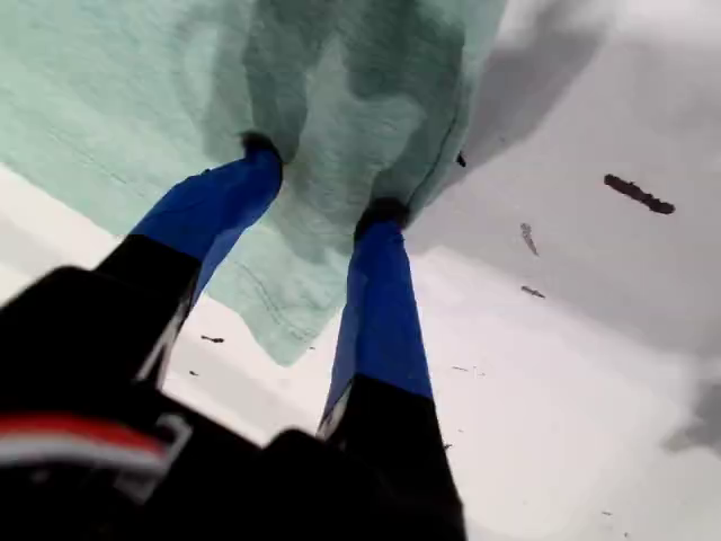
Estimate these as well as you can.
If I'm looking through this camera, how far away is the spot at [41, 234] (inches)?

9.8 inches.

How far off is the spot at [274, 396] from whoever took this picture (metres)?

0.252 metres.

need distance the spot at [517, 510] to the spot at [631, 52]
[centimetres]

18.7 centimetres.

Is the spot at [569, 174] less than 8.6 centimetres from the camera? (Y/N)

N.

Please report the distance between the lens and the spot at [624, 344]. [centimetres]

16.0 centimetres.

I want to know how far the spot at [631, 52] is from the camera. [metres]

0.116 metres.

